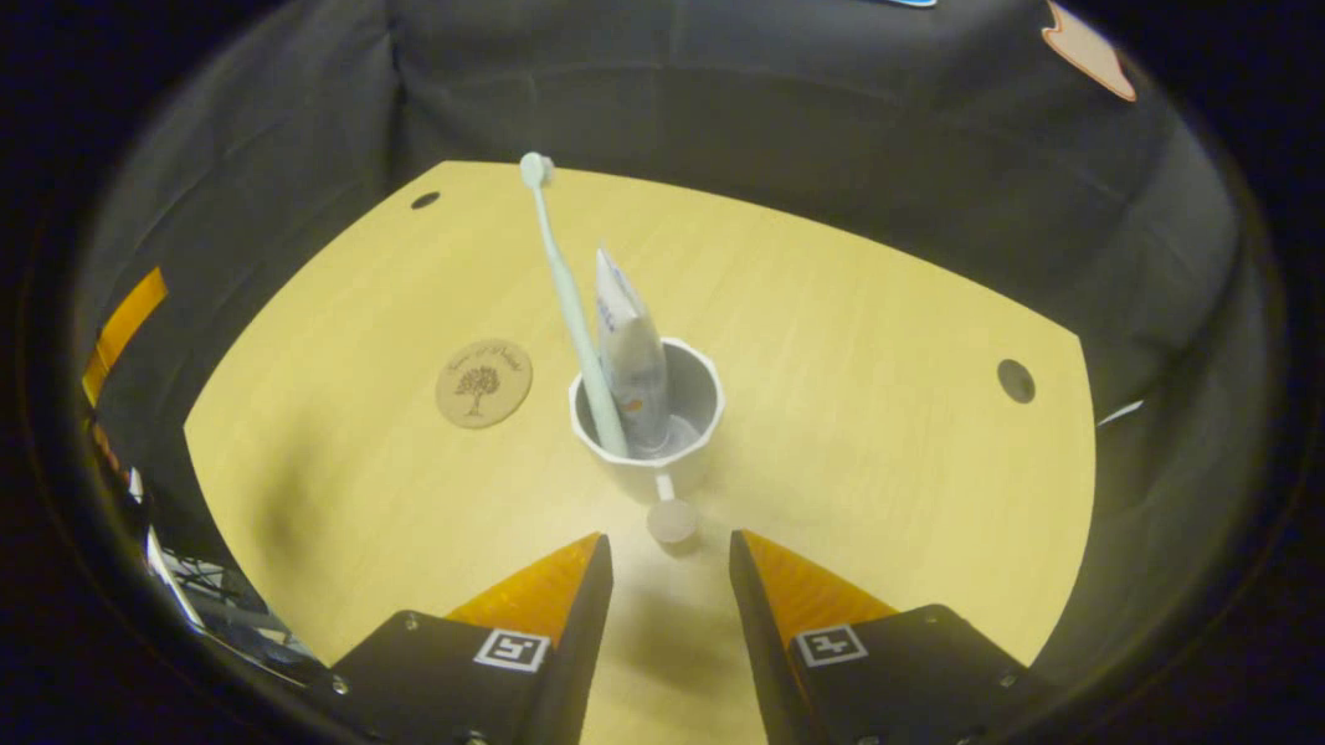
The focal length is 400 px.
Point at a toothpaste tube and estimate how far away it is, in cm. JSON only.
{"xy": [628, 337], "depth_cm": 16.3}
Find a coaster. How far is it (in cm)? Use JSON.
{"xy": [486, 378], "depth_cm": 32.4}
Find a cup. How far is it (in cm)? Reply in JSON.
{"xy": [667, 473], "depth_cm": 18.4}
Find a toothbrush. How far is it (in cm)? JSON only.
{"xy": [612, 440], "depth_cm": 19.0}
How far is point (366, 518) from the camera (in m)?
0.238
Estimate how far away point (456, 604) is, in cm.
20.4
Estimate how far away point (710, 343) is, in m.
0.348
